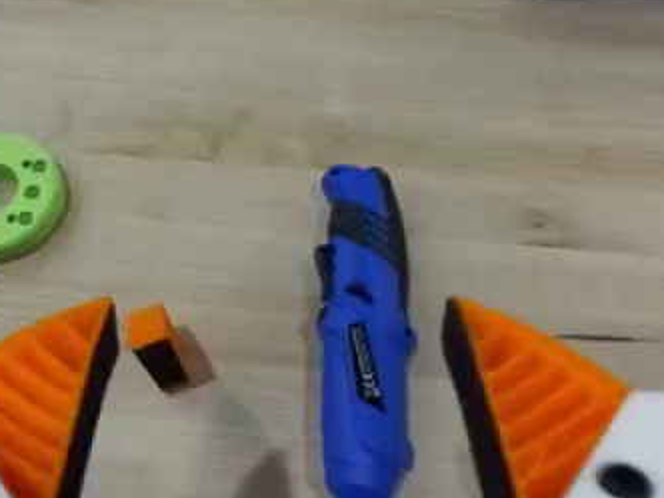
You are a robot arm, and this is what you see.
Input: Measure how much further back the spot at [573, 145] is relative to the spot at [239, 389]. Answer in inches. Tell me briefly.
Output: Close to 3.1 in.
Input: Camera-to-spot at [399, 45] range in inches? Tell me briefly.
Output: 21.2 in, roughly.
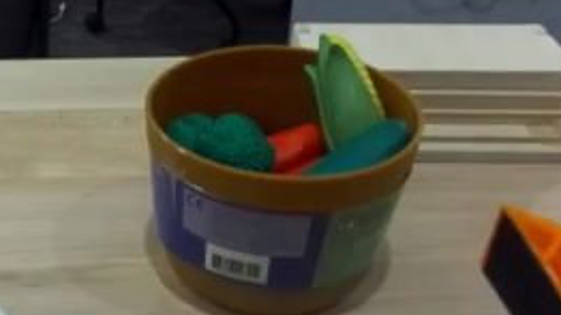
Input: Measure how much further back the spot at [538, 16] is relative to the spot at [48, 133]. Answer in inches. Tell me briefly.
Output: Close to 43.7 in.
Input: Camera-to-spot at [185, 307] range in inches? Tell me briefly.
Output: 16.2 in, roughly.
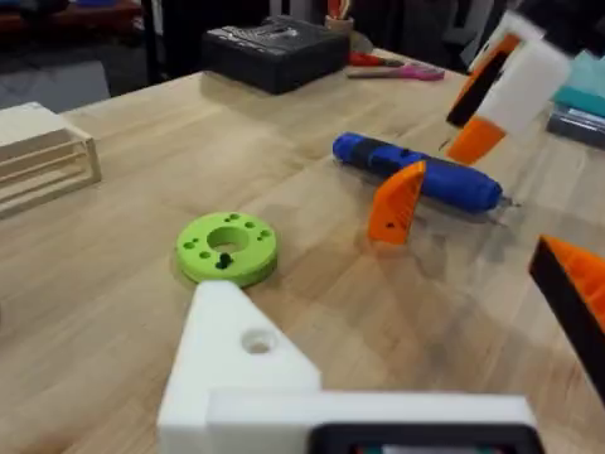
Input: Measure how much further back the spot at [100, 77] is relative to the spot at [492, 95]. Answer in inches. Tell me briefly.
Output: Close to 47.9 in.
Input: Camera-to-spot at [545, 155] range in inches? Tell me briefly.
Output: 26.1 in, roughly.
